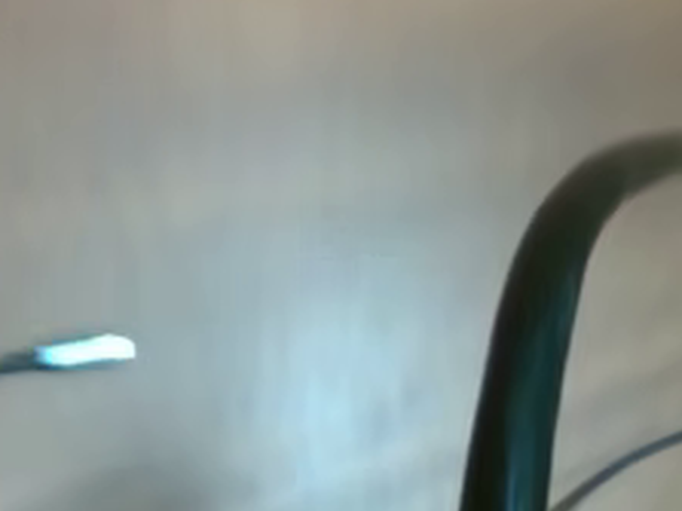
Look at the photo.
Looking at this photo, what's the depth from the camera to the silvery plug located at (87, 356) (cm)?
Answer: Approx. 41.5 cm.
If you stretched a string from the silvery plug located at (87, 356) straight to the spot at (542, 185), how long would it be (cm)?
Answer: Approx. 21.3 cm.
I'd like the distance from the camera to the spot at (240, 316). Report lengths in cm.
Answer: Approx. 42.7 cm.
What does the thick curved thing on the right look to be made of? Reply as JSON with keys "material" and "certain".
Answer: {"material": "dark plastic or rubber", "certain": false}
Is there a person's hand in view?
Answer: No, no hand visible.
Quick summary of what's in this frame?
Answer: A blurry close-up of a pale greyish surface, with a thick dark curved tube-like shape and a thin dark line on the right, and a thin dark piece with a bright tip poking in from the left.
